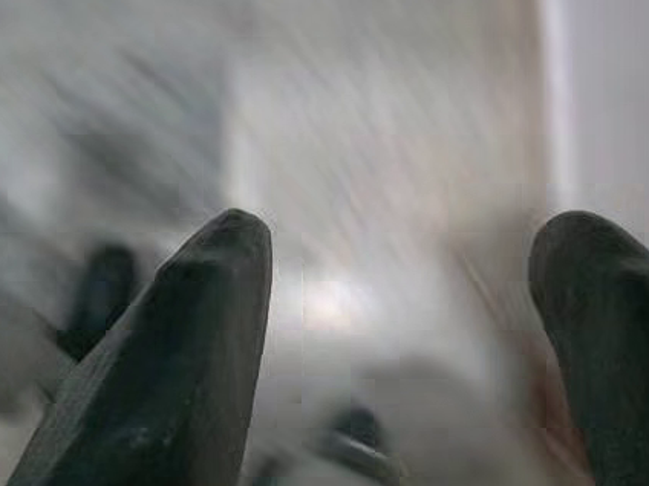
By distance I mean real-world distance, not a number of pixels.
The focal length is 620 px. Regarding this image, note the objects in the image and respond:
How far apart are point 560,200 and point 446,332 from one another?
7.10 inches

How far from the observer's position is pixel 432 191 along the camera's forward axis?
66.3cm

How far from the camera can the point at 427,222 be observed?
662 millimetres

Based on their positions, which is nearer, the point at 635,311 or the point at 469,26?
the point at 635,311

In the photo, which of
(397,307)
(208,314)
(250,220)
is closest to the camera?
(208,314)

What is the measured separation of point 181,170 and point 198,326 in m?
0.635

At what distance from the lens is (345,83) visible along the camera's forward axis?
2.215 feet

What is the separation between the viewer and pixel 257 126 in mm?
677

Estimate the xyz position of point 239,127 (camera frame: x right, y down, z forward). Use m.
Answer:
(-0.094, -0.127, 0.678)

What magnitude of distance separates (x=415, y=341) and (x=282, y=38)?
0.362 metres

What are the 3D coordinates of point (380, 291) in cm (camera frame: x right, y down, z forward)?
(5.9, 5.0, 66.0)

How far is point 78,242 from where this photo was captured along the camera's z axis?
0.679 m

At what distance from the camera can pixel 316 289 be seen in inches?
26.15

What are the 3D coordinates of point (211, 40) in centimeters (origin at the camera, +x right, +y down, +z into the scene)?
(-12.8, -23.0, 69.3)

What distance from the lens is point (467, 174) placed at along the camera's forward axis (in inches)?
26.07

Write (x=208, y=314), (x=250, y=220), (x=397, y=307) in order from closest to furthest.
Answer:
(x=208, y=314) < (x=250, y=220) < (x=397, y=307)

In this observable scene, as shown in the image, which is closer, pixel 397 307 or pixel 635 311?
pixel 635 311

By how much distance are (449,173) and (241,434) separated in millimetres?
610

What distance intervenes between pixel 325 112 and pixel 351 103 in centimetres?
3.0

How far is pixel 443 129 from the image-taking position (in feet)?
2.187

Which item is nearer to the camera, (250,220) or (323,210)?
(250,220)

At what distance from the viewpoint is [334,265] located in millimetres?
665

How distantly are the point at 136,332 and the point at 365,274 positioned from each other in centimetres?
60.1
